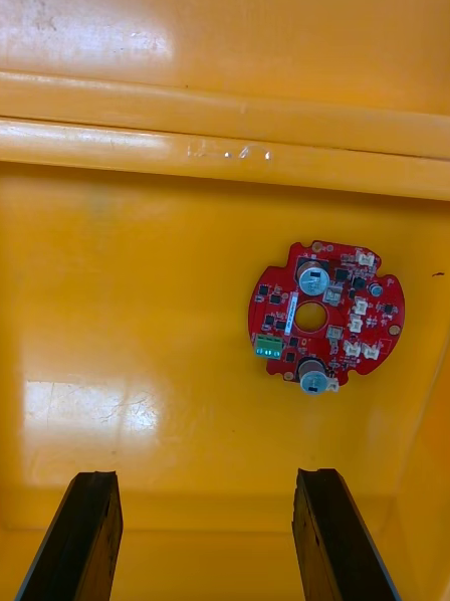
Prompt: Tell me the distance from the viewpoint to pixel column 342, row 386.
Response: 26.8 cm

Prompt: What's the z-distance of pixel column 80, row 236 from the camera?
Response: 21.6 cm

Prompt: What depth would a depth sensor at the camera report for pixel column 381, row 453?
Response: 29.3 cm

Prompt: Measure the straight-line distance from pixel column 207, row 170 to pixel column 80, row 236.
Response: 10.0 cm

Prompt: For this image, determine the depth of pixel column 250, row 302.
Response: 23.8 cm

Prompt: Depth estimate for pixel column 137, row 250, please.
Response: 22.2 cm

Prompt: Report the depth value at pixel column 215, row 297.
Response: 23.7 cm

